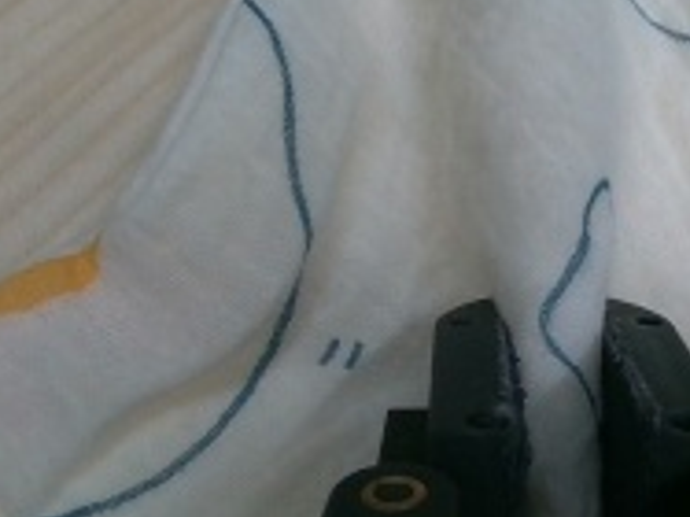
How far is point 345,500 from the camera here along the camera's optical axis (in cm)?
7.0

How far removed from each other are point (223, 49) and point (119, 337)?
0.048 m

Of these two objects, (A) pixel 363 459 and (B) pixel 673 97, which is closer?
(A) pixel 363 459

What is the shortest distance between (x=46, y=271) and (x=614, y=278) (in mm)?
82

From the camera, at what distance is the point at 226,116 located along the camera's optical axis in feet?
0.430

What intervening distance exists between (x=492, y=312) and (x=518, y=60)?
3.3 cm

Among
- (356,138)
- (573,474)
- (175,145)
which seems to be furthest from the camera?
(175,145)

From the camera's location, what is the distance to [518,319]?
0.094 meters

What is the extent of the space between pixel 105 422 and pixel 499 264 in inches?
2.43

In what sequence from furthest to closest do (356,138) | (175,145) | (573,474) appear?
(175,145), (356,138), (573,474)

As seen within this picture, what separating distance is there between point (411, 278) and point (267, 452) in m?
0.028

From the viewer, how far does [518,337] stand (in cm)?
9.3

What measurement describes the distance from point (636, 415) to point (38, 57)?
10.8 centimetres

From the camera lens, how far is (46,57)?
0.450ft

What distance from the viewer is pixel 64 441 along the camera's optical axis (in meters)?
0.119

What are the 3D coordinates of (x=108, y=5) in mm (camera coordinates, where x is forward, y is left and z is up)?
(139, 37, 40)

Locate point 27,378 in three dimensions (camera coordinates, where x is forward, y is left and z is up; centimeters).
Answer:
(12.2, 4.5, -1.7)

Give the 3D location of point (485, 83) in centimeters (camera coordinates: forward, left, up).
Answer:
(10.4, -1.8, 2.3)

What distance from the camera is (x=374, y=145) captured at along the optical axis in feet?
0.356

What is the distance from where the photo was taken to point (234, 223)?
10.5 cm

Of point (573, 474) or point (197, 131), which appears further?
point (197, 131)

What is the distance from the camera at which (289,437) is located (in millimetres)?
97

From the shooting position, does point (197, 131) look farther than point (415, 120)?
Yes
